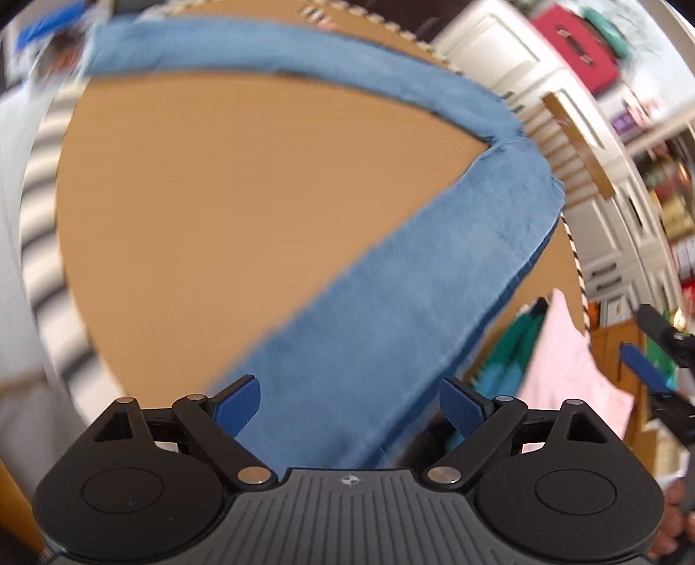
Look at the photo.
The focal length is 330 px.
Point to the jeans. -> (391, 278)
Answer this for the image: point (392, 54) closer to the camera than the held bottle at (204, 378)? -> No held bottle in this image
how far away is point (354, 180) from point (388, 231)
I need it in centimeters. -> 5.6 centimetres
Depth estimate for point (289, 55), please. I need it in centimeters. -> 26.9 centimetres
